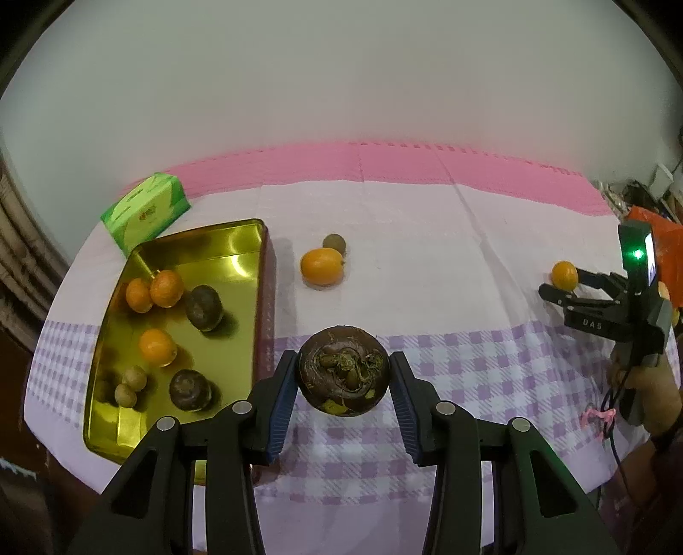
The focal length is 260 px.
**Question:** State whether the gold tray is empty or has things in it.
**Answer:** The gold tray has several fruits in it.

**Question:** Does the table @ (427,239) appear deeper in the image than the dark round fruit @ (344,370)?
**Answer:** yes

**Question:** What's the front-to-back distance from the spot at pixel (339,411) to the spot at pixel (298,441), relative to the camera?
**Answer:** ~7.2 cm

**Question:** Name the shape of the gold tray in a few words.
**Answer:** Rectangular with rounded corners

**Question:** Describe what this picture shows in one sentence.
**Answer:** A black gripper holds a dark round fruit over a cloth-covered table with a gold tray of fruit, while a person's hand holds another gripper at the right.

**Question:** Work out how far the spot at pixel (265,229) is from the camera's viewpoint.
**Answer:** ~24.1 cm

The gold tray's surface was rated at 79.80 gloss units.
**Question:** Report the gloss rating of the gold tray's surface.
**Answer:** The gold tray's surface is rated at 79.80 gloss units.

